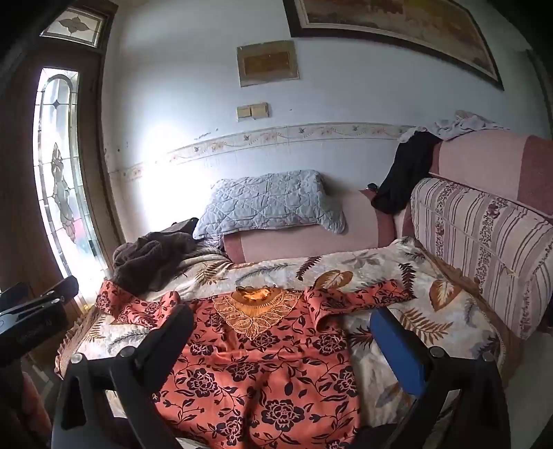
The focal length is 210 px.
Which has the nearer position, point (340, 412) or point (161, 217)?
point (340, 412)

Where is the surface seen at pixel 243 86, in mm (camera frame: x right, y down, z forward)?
(-208, -878, 940)

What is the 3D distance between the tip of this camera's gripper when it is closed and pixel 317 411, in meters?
0.34

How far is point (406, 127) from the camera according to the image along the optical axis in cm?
98.1

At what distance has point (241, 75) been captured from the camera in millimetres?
907

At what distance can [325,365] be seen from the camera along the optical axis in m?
0.39

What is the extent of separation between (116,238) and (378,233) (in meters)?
1.60

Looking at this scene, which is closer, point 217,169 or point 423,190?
point 423,190

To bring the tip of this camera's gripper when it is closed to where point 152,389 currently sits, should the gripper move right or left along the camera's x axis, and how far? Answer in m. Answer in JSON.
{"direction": "left", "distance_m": 0.053}

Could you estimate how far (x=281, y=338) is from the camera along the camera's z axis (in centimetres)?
50.4

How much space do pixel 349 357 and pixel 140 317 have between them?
621mm

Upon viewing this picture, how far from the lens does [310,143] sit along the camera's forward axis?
3.480 feet

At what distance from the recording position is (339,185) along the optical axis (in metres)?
1.14

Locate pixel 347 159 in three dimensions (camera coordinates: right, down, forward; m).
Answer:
(0.377, -0.472, 1.084)

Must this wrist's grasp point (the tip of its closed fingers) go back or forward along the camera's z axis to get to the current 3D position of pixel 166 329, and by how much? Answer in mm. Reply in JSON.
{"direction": "back", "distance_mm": 43}

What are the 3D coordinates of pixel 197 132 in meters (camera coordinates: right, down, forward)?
(-0.478, -0.645, 1.045)

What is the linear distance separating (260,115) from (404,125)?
0.86m

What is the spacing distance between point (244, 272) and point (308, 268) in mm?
257

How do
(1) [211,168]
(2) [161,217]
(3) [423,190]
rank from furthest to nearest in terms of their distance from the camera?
(2) [161,217], (1) [211,168], (3) [423,190]

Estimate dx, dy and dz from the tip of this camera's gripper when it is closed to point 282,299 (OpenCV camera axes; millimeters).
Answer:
(4, 136, 519)

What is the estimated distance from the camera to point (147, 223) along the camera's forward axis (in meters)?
1.26

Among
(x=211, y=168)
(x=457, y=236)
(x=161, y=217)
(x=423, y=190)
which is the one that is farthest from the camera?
(x=161, y=217)

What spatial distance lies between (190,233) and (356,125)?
1.08 metres

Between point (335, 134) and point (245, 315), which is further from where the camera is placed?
point (335, 134)

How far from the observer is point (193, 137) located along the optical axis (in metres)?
1.06

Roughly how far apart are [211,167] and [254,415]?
117.3 centimetres

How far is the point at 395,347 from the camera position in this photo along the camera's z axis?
0.266 ft
